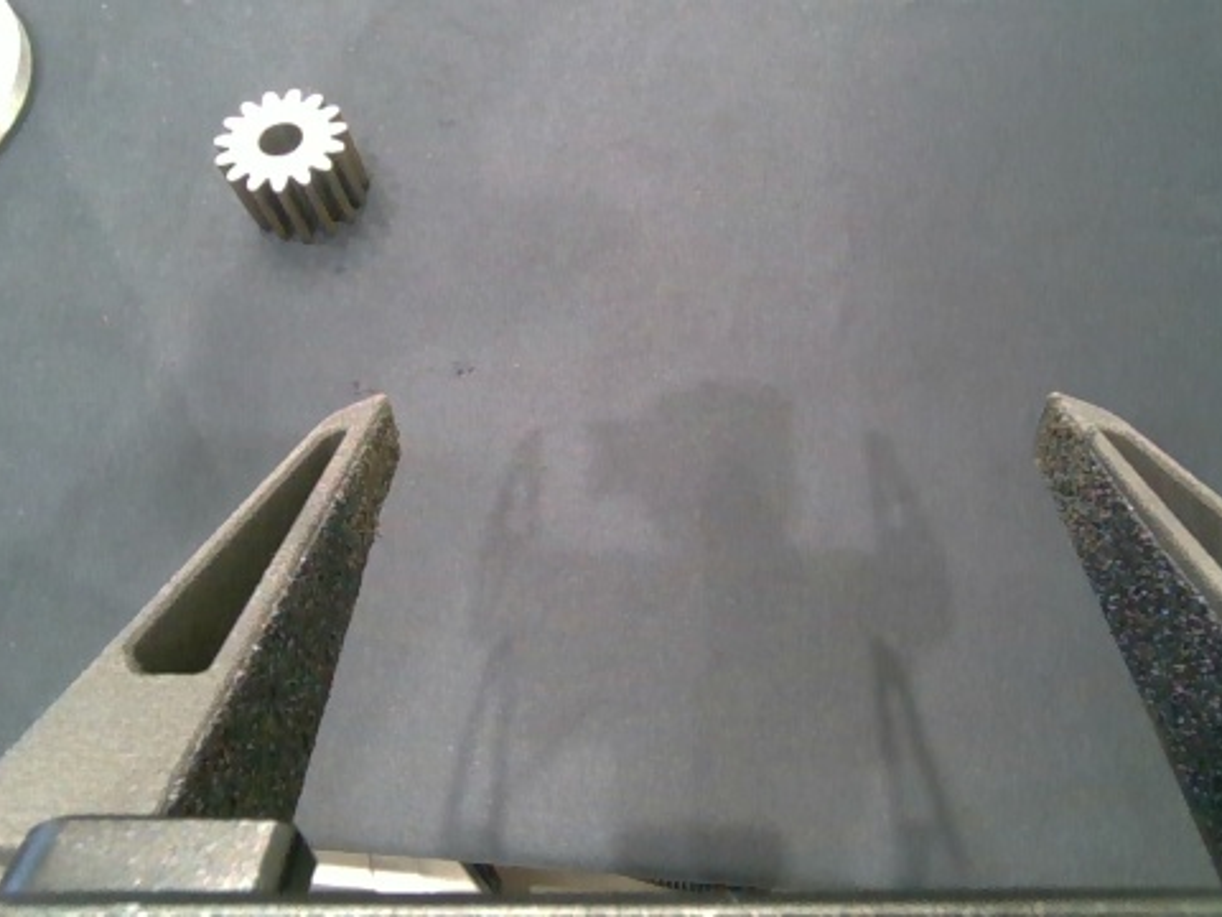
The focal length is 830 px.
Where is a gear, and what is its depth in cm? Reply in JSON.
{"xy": [286, 161], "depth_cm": 25.9}
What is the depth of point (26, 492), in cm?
24.3
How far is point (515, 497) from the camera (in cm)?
24.1
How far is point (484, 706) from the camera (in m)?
0.218
